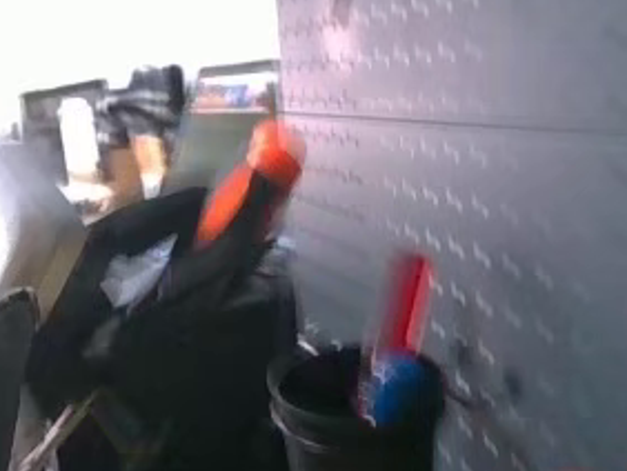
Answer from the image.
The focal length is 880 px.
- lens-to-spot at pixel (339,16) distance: 0.539m.
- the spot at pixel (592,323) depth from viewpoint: 0.339m.
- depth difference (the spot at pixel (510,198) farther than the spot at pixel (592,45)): 0.070m.
